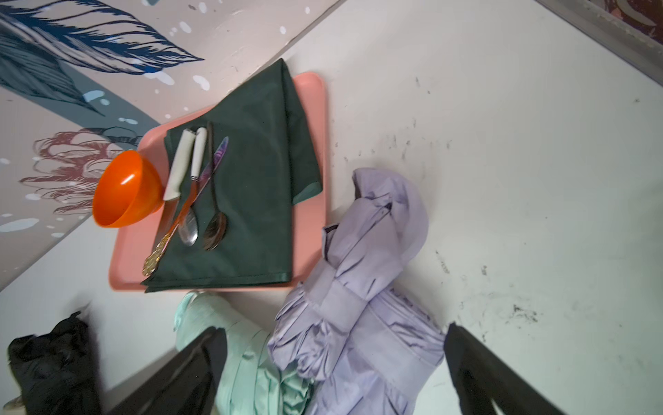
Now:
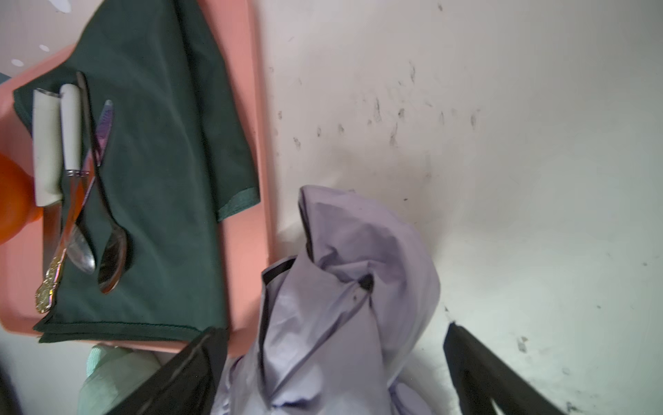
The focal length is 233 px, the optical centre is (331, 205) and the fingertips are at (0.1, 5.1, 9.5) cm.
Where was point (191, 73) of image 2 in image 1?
[286, 121]
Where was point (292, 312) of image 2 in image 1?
[349, 224]
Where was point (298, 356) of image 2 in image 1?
[351, 245]
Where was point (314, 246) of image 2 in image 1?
[362, 192]
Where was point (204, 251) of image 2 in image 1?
[281, 223]
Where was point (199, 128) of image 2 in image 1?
[287, 151]
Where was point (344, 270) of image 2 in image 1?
[377, 200]
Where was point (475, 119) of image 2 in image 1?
[449, 145]
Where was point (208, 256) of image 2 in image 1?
[283, 226]
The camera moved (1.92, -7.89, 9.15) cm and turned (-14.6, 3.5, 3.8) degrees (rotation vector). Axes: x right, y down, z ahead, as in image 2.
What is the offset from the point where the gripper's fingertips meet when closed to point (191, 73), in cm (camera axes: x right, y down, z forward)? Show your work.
Same point in image 1: (286, 121)
Lens distortion: small
Without the rotation = (286, 121) rotated by (14.6, -3.5, -3.8) degrees = (255, 48)
Shift in x = 255 - 191 = 64 px
Pixels from centre = 255 - 331 = -76 px
Depth = (focal length · move right - pixels from centre · move ahead) / shift = (233 · 1.92 - (-76) · 9.15) / 64 = (447.36 - (-695.4)) / 64 = 1142.76 / 64 = 17.9 cm
Right of the camera ≈ -10.9 cm
Down from the camera ≈ -9.6 cm
Offset = (right, down, depth) - fingertips = (-10.9, -9.6, 17.9) - (0.1, 5.1, 9.5) = (-11.0, -14.7, 8.4) cm
If I closed now, would that point be between the fingertips? no
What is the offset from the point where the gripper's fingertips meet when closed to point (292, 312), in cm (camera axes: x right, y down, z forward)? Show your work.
Same point in image 1: (349, 224)
Lens distortion: small
Without the rotation = (349, 224) rotated by (14.6, -3.5, -3.8) degrees = (334, 163)
Shift in y = 163 - 312 = -149 px
Pixels from centre = 163 - 205 = -42 px
Depth = (focal length · move down - pixels from centre · move ahead) / shift = (233 · (-7.89) - (-42) · 9.15) / (-149) = (-1838.37 - (-384.3)) / (-149) = -1454.07 / (-149) = 9.8 cm
Right of the camera ≈ -1.7 cm
Down from the camera ≈ 4.2 cm
Offset = (right, down, depth) - fingertips = (-1.7, 4.2, 9.8) - (0.1, 5.1, 9.5) = (-1.8, -0.9, 0.3) cm
If I closed now, would that point be between the fingertips? maybe
